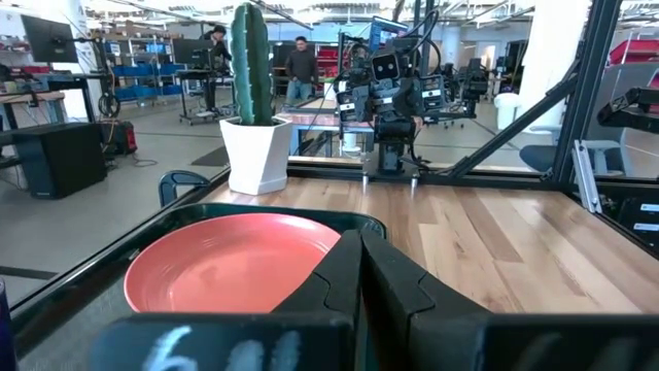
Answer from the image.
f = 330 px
Which is the more distant of the plate located at 228,262 and the spot at pixel 277,30? Tell me briefly.
The spot at pixel 277,30, by depth.

Could you estimate how far the spot at pixel 564,109 is from the camera (feet)? Tell me briefly.
The spot at pixel 564,109 sits about 2.2 ft away.

The spot at pixel 643,76 — depth (feet)? Tell me briefly.
Depth: 6.9 ft.

Which is at a greater distance from the camera, the spot at pixel 551,38 or the spot at pixel 594,288? Tell me briefly.
The spot at pixel 551,38 lies farther out.

Please tell me the depth of the spot at pixel 15,126 as seen from the camera. Use feet. Tell me briefly.
Somewhere near 11.1 ft.

